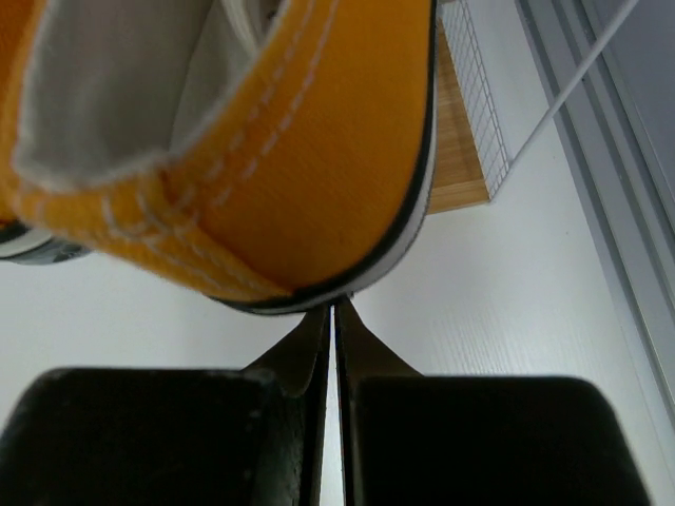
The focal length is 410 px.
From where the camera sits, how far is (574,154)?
36.6 centimetres

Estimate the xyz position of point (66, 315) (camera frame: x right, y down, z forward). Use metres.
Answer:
(-0.259, 0.060, 0.390)

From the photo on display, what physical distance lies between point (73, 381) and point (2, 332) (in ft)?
1.559

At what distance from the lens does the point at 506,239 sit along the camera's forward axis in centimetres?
35.6

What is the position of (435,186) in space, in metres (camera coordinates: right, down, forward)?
(0.084, -0.058, 0.360)

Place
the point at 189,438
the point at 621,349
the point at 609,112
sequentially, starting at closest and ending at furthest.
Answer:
the point at 189,438
the point at 621,349
the point at 609,112

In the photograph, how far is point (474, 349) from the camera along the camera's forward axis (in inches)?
13.40

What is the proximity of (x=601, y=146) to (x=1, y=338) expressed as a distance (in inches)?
23.15

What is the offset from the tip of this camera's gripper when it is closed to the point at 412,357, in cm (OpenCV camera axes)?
(6.4, 7.0, 19.6)

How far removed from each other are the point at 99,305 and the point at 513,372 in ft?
1.231

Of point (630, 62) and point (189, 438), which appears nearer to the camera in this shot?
point (189, 438)

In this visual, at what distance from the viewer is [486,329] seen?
0.342 metres

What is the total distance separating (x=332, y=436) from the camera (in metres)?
0.113

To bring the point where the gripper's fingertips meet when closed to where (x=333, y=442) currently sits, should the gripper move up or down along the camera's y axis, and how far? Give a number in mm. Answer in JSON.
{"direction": "down", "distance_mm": 34}

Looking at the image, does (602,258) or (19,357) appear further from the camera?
(19,357)

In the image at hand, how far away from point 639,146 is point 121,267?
0.489 meters

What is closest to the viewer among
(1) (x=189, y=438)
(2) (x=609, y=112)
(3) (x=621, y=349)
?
(1) (x=189, y=438)

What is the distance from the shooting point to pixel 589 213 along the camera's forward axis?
1.163 feet

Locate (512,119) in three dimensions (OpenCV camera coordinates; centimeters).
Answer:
(15.9, -12.2, 37.6)

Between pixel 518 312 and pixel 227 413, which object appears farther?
pixel 518 312

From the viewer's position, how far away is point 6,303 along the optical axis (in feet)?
1.313

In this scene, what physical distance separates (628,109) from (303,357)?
0.415 metres

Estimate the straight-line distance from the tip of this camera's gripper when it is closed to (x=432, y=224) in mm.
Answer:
237

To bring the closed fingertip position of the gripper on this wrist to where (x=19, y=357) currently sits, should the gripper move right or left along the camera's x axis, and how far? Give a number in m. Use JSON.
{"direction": "left", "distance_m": 0.300}

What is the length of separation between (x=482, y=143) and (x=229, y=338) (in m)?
0.285

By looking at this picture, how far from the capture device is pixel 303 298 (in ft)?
0.268

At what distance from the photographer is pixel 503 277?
0.349 meters
